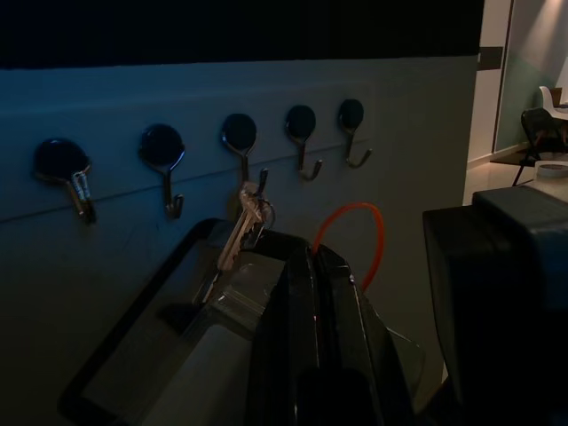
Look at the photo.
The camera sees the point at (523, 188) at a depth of 8.2 cm.
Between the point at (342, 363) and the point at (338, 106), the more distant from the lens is the point at (338, 106).
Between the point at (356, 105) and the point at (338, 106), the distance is 1.4 cm.
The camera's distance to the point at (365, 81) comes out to 24.1 cm.
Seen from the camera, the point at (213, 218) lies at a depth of 18.5 cm.
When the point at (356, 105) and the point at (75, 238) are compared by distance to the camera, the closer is the point at (75, 238).
